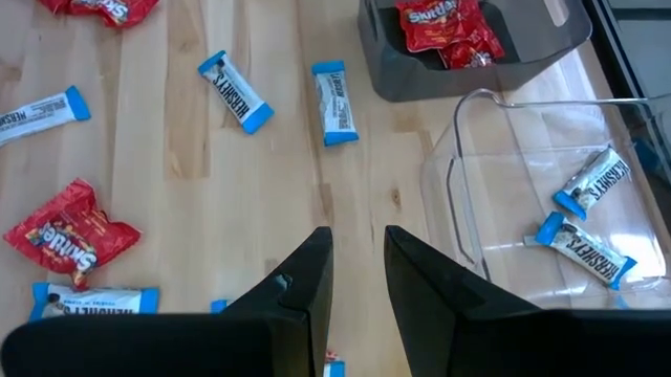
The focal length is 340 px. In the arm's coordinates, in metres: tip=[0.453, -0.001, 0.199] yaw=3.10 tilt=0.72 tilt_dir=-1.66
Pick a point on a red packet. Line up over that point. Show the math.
Red packet: at (68, 237)
Going straight down, the gripper lands at: (335, 288)
Error right in the picture: about -0.220 m
Error up in the picture: about 0.035 m
Picture right, in the arm's axes = (cos(yaw), sin(yaw)) = (cos(3.10), sin(3.10)) = (-0.999, 0.042)
Picture up, in the arm's axes = (-sin(yaw), cos(yaw)) = (-0.042, -0.999)
Move = error right * picture right + error up * picture up = -0.220 * (-0.999, 0.042) + 0.035 * (-0.042, -0.999) = (0.218, -0.044) m
Goal = tip + move = (0.453, -0.001) + (0.218, -0.044) = (0.671, -0.045) m
Length of the move = sqrt(0.218^2 + (-0.044)^2) = 0.222 m
Lined up before moving (within 0.02 m)? 0.222 >= 0.02, so no
